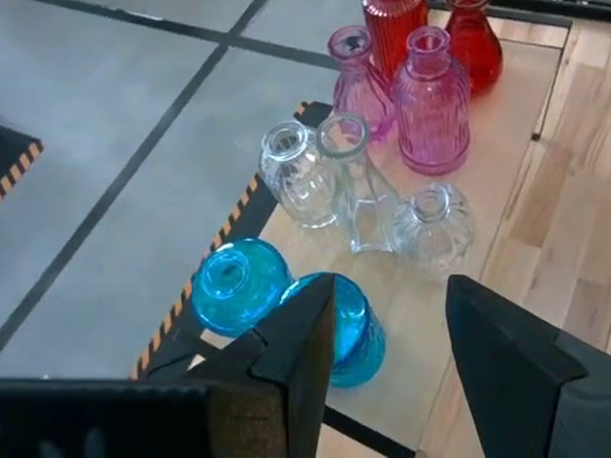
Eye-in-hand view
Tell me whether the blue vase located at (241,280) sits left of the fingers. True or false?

true

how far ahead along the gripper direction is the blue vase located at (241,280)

In the pointing direction, the distance still to close between the jaws and the blue vase located at (241,280) is 15.8 centimeters.

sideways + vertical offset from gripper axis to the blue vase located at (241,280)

To line the gripper up with the blue vase located at (241,280) in its own frame, it should move 8.6 centimeters left and 8.0 centimeters down.

